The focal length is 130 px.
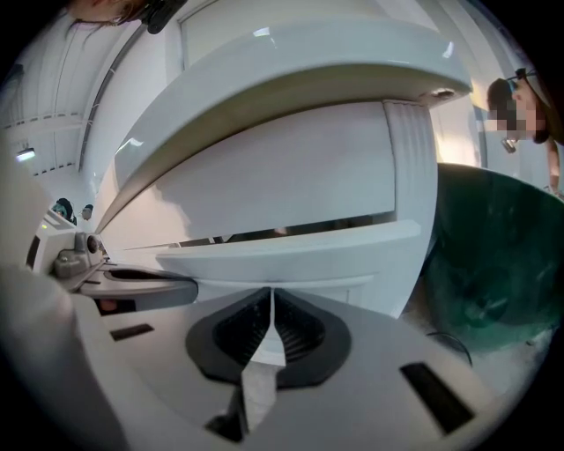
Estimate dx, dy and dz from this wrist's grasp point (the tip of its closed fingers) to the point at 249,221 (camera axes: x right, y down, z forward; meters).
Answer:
(-0.020, -0.055, 0.015)

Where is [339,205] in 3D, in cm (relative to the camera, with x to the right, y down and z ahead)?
(4.8, -1.4, 10.0)

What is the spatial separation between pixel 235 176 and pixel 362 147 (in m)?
0.104

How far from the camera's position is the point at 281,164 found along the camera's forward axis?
9.8cm

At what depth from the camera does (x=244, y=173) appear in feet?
0.347

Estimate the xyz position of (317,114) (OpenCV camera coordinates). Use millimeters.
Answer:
(28, -79, 79)

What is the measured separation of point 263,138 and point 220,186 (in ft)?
0.184

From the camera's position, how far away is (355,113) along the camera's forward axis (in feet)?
0.239

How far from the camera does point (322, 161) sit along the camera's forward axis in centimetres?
9.1

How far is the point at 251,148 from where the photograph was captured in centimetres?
9.7

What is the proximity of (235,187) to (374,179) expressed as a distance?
11.4 centimetres

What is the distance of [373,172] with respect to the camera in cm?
8.6

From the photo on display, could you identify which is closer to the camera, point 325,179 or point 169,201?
point 325,179

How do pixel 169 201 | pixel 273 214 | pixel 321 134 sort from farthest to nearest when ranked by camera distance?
pixel 169 201, pixel 273 214, pixel 321 134

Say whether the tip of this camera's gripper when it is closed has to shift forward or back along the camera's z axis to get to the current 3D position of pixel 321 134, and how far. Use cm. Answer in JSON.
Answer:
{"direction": "back", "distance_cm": 2.2}

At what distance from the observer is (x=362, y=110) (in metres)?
0.071

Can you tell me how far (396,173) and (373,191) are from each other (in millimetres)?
25

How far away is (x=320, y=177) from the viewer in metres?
0.095

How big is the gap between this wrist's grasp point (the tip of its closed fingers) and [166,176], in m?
0.165

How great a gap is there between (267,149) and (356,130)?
6.9 cm

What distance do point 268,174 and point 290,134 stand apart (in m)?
0.035

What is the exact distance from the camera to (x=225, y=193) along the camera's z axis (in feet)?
0.378

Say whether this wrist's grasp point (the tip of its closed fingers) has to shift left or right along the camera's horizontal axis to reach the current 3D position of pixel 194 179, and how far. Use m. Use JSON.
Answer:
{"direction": "left", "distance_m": 0.078}

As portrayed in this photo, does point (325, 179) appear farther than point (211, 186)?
No

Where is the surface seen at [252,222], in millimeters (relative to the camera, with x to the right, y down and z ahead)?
(-25, -1, 123)

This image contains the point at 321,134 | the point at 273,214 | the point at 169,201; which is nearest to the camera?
the point at 321,134

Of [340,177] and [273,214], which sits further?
[273,214]
